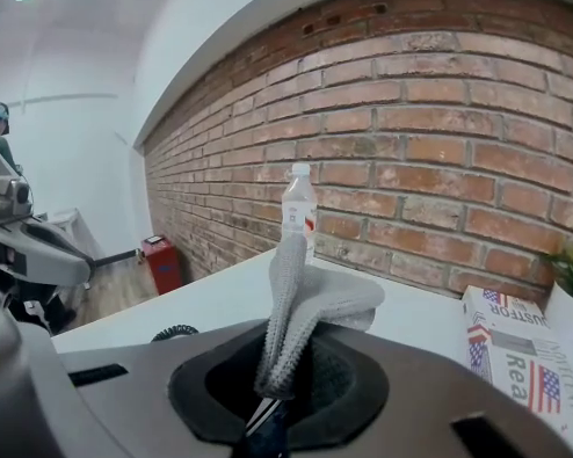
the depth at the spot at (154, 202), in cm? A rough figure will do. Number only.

160

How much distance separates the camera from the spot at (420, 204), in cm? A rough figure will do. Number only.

29

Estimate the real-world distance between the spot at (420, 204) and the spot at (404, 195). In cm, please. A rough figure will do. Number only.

4

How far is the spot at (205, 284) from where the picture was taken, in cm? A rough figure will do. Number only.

33

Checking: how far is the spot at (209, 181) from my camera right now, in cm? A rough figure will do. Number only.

75

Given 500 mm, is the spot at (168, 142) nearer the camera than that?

No

